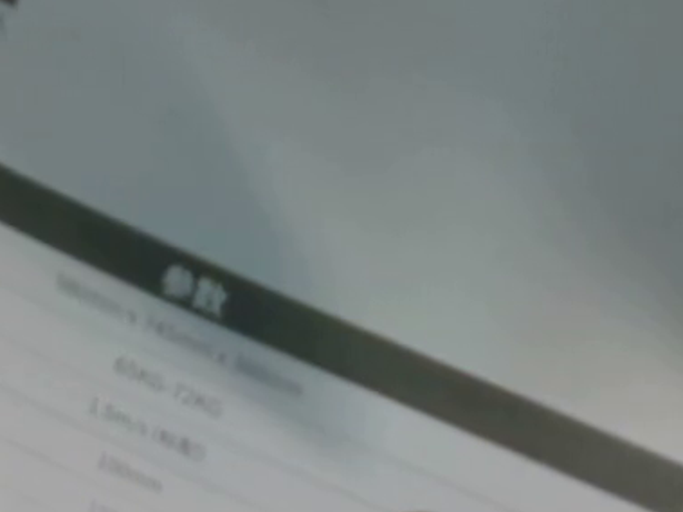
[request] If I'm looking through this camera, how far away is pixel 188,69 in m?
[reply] 0.153
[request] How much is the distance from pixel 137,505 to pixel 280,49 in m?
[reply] 0.078
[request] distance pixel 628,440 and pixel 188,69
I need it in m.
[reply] 0.079
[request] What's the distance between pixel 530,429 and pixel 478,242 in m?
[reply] 0.028
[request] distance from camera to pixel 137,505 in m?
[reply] 0.175
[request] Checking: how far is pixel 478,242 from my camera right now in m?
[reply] 0.148
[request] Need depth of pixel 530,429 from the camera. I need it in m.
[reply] 0.153
